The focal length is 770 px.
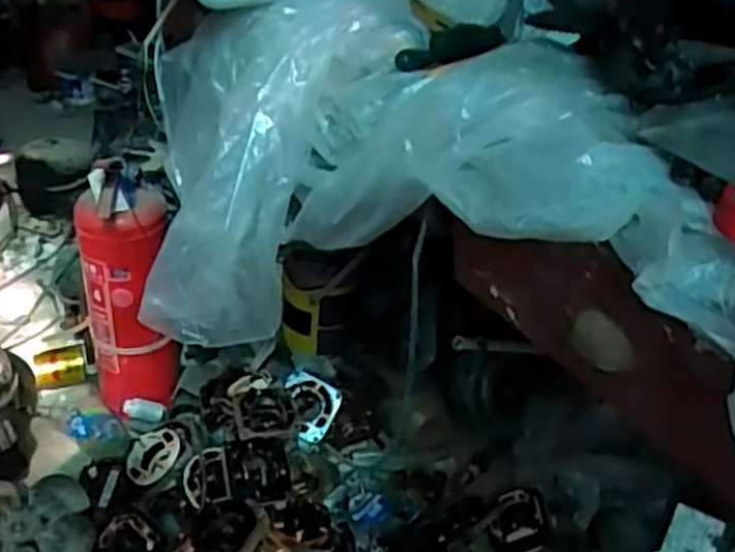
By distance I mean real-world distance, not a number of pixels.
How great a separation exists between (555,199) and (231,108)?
0.35 m

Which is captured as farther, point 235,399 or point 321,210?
point 235,399

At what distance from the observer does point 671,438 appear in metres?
1.05

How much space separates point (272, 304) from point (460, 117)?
28.8 centimetres

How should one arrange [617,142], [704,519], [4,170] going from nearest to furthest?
[617,142] < [704,519] < [4,170]

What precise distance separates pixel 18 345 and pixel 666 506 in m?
1.05

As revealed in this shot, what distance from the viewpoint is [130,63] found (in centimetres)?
203.0

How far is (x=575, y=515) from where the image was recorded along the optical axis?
3.600 feet

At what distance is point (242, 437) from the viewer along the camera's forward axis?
0.99 metres

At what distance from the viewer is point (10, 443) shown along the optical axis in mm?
1022

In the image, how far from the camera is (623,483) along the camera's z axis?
1079 mm

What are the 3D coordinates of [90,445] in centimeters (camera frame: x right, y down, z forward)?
(-40.4, 24.7, 111.1)

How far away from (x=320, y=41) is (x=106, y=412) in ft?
2.40

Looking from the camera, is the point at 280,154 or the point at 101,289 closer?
the point at 280,154

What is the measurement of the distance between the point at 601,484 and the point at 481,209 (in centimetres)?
72.1

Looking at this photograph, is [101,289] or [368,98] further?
[101,289]

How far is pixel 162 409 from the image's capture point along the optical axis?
1.16 m

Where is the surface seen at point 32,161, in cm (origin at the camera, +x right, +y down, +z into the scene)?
(-66.9, -23.0, 150.2)

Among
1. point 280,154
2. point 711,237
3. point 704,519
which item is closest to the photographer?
point 711,237

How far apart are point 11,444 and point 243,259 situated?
55.2 centimetres

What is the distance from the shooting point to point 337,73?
64.1 centimetres

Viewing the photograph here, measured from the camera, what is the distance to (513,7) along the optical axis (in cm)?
75.0

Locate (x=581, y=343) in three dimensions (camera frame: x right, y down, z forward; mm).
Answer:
(139, 44, 510)
